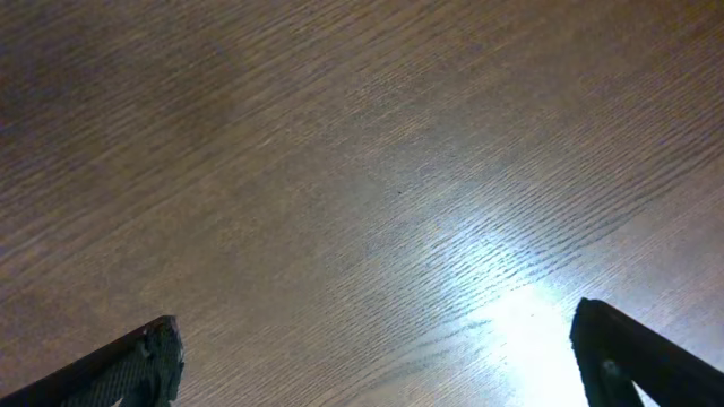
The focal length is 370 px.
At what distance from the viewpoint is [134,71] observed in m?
0.166

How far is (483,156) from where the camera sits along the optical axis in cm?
21.0

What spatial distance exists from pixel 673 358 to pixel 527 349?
20.3 centimetres

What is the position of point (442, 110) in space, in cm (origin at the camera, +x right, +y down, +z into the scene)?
(4.6, -5.0, 20.0)

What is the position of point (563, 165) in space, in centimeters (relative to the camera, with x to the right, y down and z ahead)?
(12.5, -2.2, 22.3)

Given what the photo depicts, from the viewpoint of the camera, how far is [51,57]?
0.159 metres

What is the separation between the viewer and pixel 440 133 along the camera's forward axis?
0.202 m

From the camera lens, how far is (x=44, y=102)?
162 millimetres

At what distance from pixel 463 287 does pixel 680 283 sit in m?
0.171

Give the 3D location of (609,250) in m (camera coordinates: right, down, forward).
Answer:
(0.167, 0.032, 0.242)

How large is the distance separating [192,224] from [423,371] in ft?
0.534

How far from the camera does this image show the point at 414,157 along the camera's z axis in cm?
20.2

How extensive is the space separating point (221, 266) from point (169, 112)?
0.080 meters

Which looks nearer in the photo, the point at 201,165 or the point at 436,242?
the point at 201,165

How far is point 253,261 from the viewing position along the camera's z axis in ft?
0.638

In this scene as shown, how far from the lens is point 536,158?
0.218 meters

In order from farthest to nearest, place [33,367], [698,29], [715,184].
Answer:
[715,184] > [698,29] > [33,367]

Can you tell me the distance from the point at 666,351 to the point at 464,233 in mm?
153

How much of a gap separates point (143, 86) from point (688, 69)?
31.4 centimetres

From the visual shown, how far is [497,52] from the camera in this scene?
0.658 ft

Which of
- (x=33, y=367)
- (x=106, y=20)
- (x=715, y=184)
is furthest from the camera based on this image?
(x=715, y=184)

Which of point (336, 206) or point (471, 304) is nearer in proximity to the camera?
point (336, 206)
